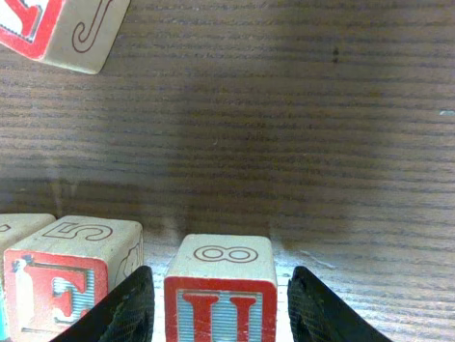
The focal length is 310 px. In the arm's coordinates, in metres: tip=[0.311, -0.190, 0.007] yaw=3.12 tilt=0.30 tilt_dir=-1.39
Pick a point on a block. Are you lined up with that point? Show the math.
Block: pixel (221, 284)
Going straight down, the gripper lands at: (215, 285)
Offset right in the picture ≈ 0.003 m
Offset up in the picture ≈ 0.007 m
Picture right, in the arm's axes = (cos(yaw), sin(yaw)) = (cos(3.12), sin(3.12)) = (-1.000, 0.022)
Picture up, in the arm's axes = (-sin(yaw), cos(yaw)) = (-0.022, -1.000)
Move = offset right · picture right + offset up · picture up = 0.003 · (-1.000, 0.022) + 0.007 · (-0.022, -1.000) = (-0.003, -0.007) m
Goal = tip + move = (0.311, -0.190) + (-0.003, -0.007) = (0.308, -0.197) m
Length of the move = √((-0.003)² + (-0.007)²) = 0.008 m
Lined up (within 0.02 m)? 0.008 < 0.02, so yes
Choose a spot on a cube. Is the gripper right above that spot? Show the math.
Cube: pixel (66, 265)
Going straight down, the gripper lands at: (215, 285)
Offset right in the picture ≈ -0.039 m
Offset up in the picture ≈ 0.010 m
Picture right, in the arm's axes = (cos(yaw), sin(yaw)) = (cos(3.12), sin(3.12)) = (-1.000, 0.022)
Picture up, in the arm's axes = (-sin(yaw), cos(yaw)) = (-0.022, -1.000)
Move = offset right · picture right + offset up · picture up = -0.039 · (-1.000, 0.022) + 0.010 · (-0.022, -1.000) = (0.039, -0.011) m
Goal = tip + move = (0.311, -0.190) + (0.039, -0.011) = (0.350, -0.201) m
Length of the move = √(0.039² + (-0.011)²) = 0.041 m
Lined up (within 0.02 m)? 0.041 ≥ 0.02, so no
